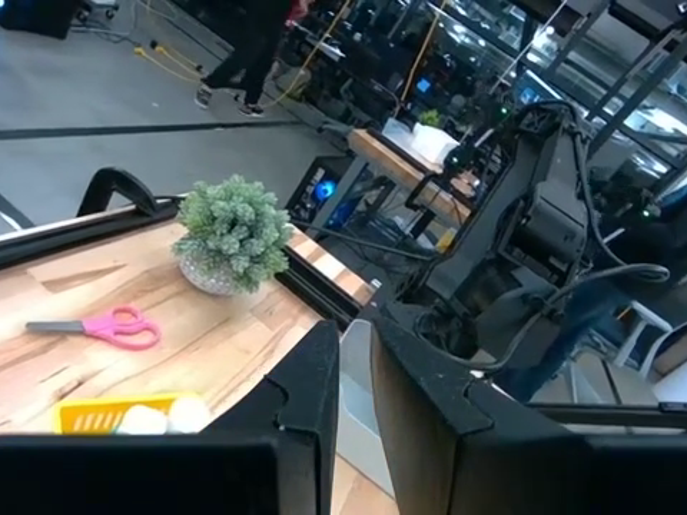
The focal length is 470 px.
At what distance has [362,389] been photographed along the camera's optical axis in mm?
607

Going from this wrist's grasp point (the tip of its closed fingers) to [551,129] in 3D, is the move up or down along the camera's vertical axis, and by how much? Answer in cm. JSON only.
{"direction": "up", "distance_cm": 17.4}

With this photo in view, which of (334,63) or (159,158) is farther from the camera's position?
(334,63)

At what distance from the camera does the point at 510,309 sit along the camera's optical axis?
40.5 centimetres

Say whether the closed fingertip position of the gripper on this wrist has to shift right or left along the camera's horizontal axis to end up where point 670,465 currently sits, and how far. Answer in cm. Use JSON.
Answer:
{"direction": "right", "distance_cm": 2.1}

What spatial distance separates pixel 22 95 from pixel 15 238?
2.550m

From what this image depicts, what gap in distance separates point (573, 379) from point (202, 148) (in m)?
3.031

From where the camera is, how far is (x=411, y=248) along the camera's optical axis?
115.83 inches

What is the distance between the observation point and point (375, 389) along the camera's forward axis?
99 millimetres

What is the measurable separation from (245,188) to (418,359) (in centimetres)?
49.7

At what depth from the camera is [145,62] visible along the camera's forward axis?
3.866 metres

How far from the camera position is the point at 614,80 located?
334.9 centimetres

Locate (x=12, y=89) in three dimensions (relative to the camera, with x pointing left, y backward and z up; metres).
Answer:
(1.787, -2.386, 0.908)

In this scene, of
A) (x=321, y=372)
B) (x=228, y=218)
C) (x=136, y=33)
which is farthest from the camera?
(x=136, y=33)

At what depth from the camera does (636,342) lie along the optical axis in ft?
9.199

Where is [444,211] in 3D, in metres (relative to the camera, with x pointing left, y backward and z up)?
(-0.399, -1.874, 0.185)

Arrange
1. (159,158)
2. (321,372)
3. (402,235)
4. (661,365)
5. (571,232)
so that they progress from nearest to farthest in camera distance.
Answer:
(321,372), (571,232), (159,158), (402,235), (661,365)

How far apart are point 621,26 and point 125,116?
339.8 centimetres

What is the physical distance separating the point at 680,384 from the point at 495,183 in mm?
3809

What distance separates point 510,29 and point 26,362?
413.7 centimetres

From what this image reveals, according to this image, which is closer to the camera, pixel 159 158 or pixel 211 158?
pixel 159 158

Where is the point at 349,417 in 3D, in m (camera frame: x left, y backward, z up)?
(-0.006, -0.474, -0.164)

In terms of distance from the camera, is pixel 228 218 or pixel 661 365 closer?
pixel 228 218

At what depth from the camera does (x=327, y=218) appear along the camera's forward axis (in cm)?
221.4

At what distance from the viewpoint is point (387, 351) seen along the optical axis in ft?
0.291

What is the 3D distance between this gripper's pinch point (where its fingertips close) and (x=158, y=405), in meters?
0.304

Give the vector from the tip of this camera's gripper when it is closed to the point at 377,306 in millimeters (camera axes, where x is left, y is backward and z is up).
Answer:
(-49, -637, -59)
